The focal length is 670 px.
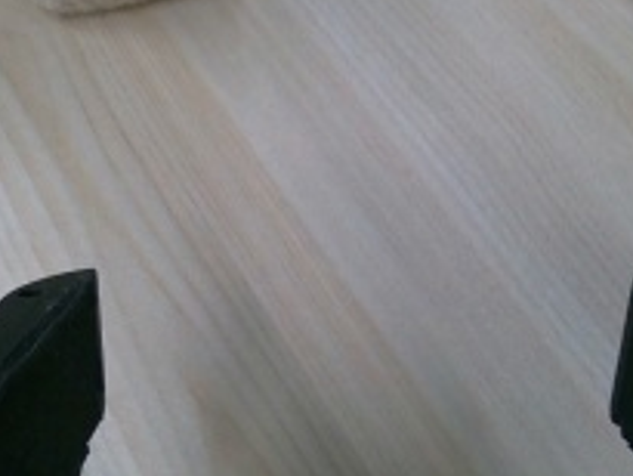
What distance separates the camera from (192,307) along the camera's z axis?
14.4cm

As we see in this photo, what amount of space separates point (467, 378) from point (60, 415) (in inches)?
3.37

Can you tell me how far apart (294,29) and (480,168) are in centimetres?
5.6

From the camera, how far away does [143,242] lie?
14.9 cm

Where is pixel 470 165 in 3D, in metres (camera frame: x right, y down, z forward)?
(0.034, -0.016, 0.153)

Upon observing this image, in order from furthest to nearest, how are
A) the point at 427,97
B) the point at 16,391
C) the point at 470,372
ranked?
the point at 427,97
the point at 470,372
the point at 16,391

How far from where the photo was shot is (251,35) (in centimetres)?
16.5

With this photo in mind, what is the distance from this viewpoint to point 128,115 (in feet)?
0.522

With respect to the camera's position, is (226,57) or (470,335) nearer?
(470,335)

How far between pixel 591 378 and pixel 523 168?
1.87 inches

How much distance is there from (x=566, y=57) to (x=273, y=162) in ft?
0.240

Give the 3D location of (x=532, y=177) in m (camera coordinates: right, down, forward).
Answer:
(0.048, -0.013, 0.151)

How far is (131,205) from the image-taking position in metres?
0.152

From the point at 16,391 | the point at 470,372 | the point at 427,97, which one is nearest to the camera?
the point at 16,391

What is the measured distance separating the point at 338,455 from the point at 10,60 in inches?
4.85

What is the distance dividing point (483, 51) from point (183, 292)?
90mm

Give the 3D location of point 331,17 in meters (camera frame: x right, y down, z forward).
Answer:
(0.004, -0.054, 0.166)

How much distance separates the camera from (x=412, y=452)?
0.133m

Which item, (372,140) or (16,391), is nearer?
(16,391)

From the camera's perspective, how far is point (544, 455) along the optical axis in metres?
0.132

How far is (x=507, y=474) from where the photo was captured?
132mm

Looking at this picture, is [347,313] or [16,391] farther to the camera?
[347,313]

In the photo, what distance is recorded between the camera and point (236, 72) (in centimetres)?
16.2
